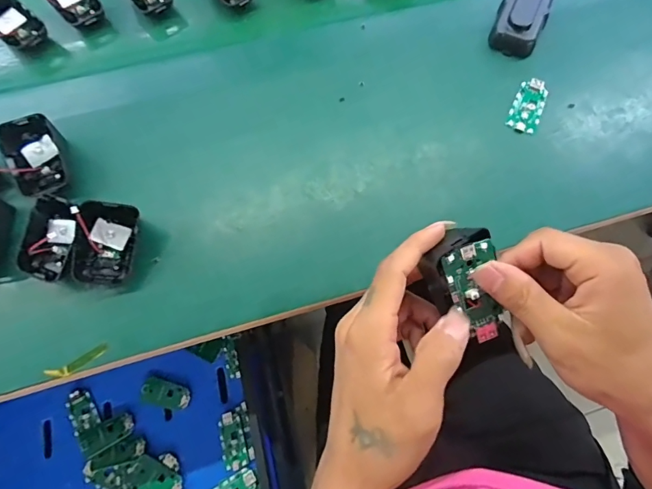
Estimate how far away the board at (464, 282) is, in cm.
25.3
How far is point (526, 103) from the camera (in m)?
0.438
